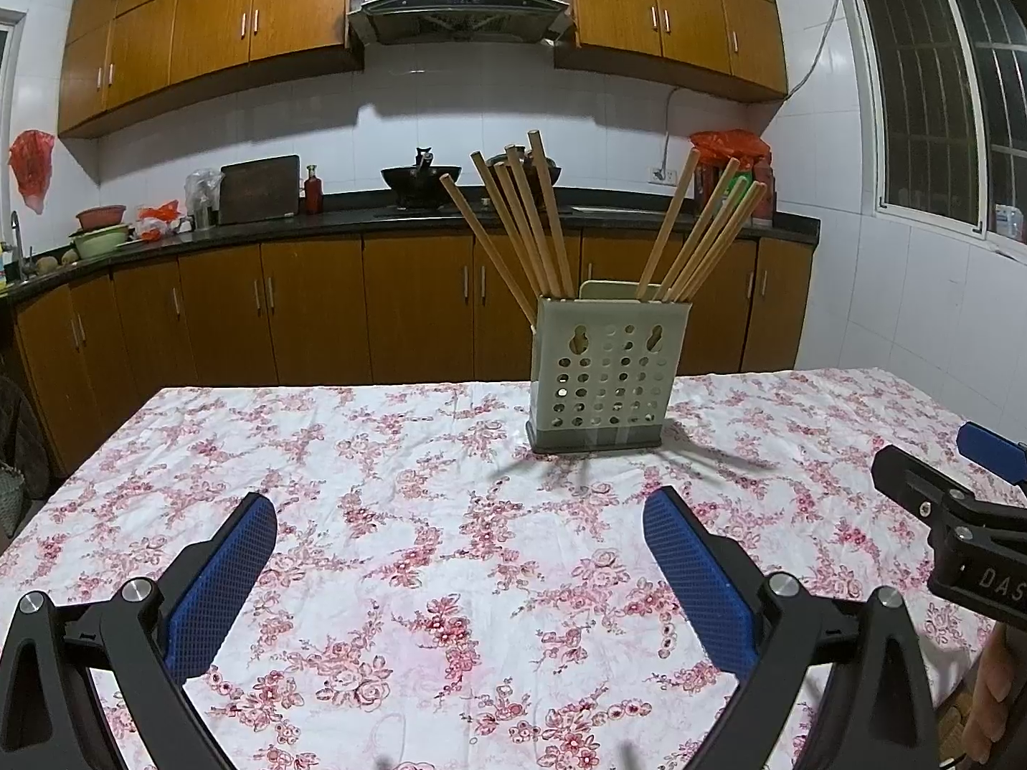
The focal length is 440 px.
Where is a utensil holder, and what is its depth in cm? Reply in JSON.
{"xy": [607, 349], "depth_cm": 35.4}
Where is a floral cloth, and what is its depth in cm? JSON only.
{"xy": [463, 630], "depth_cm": 22.1}
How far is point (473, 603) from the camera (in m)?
0.24
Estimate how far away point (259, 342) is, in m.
1.56
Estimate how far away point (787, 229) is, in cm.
162.8
